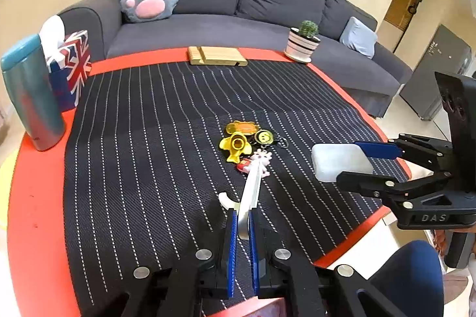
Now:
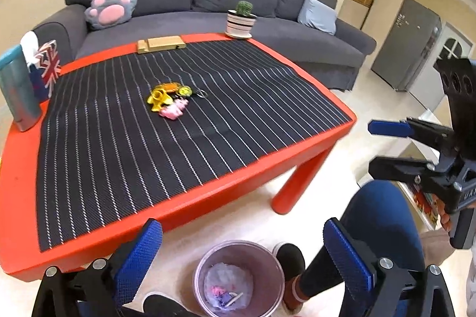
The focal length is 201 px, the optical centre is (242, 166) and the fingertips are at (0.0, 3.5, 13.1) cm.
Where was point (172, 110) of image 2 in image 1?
[256, 166]
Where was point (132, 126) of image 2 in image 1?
[202, 178]
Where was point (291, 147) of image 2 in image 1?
[369, 219]
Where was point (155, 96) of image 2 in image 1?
[235, 144]
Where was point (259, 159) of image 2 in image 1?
[347, 237]
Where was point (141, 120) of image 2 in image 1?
[213, 172]
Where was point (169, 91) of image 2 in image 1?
[246, 134]
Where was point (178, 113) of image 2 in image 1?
[263, 173]
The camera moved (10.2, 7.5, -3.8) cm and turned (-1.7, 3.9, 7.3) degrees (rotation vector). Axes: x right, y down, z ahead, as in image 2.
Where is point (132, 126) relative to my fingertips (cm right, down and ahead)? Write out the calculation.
Match in image 1: (202, 178)
Lens distortion: too large to triangulate
Depth by eye: about 25.4 cm
Right of the camera: about -15.8 cm
Down from the camera: about -5.8 cm
Offset = (right, down, depth) - fingertips = (-15.8, -5.8, 25.4) - (0.0, 3.5, 13.1) = (-15.8, -9.3, 12.3) cm
Would the fingertips close on that exact spot? no
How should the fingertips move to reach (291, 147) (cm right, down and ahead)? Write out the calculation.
Match in image 1: (369, 219)
Lens distortion: too large to triangulate
Depth by eye: about 29.1 cm
Right of the camera = (x - centre x) * depth / focal length = (291 - 242) * 29.1 / 201 = 7.1 cm
Down from the camera = (y - centre y) * depth / focal length = (147 - 166) * 29.1 / 201 = -2.8 cm
Offset = (right, down, depth) - fingertips = (7.1, -2.8, 29.1) - (0.0, 3.5, 13.1) = (7.1, -6.3, 16.0) cm
Would the fingertips close on that exact spot? no
